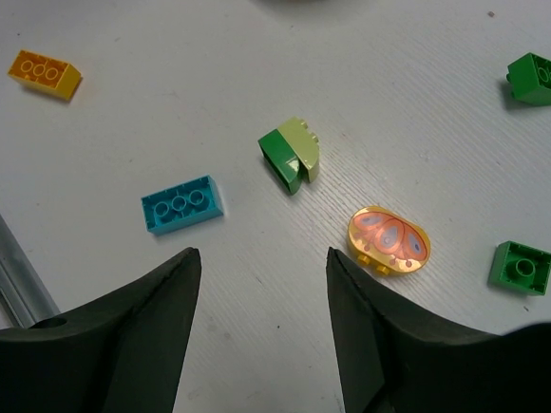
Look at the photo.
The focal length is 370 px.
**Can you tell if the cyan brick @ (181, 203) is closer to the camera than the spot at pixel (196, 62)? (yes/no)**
Yes

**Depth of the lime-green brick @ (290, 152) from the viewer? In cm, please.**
Close to 31 cm.

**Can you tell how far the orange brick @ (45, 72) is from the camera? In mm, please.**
Somewhere near 379 mm.

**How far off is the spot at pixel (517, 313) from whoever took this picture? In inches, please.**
11 in or so.

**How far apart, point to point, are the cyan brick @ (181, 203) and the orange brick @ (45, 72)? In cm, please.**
About 21 cm, straight-line.

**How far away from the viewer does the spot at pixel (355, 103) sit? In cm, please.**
Roughly 34 cm.

